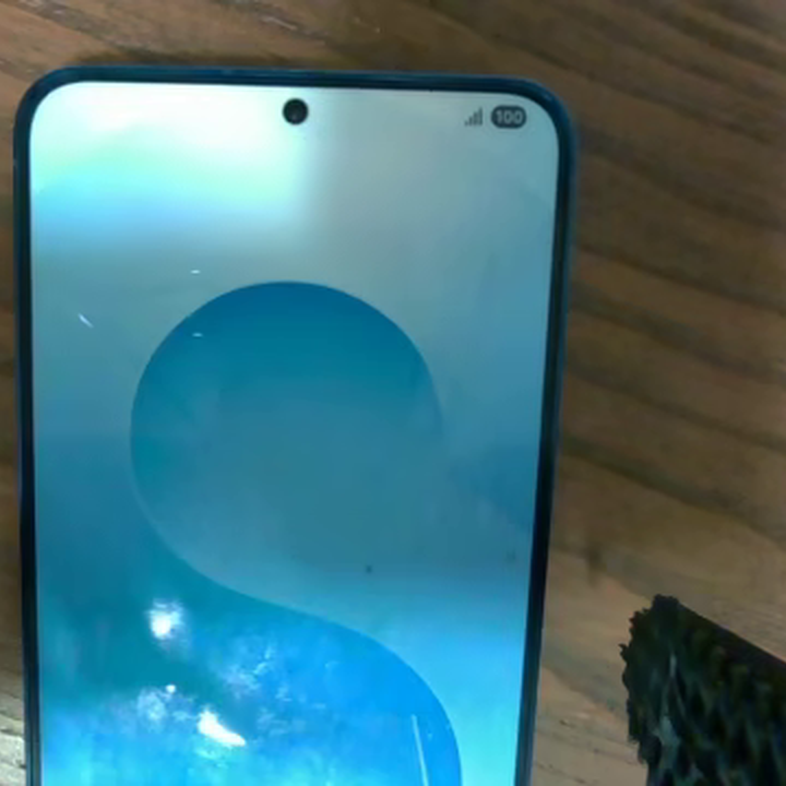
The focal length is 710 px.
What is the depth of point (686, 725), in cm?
8.1
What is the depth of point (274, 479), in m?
0.10
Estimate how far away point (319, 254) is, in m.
0.09
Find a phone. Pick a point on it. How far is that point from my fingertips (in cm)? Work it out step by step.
Where the fingertips would meet: pixel (291, 645), depth ≈ 9.5 cm
Phone: pixel (295, 228), depth ≈ 9.4 cm
Forward = object depth - fingertip depth = 9.4 - 9.5 = -0.1 cm
Right of the fingertips ≈ 0.1 cm
Down from the fingertips ≈ -5.6 cm
Total distance = sqrt(forward^2 + right^2 + down^2) = sqrt((-0.1)^2 + 0.1^2 + (-5.6)^2) = 5.6 cm
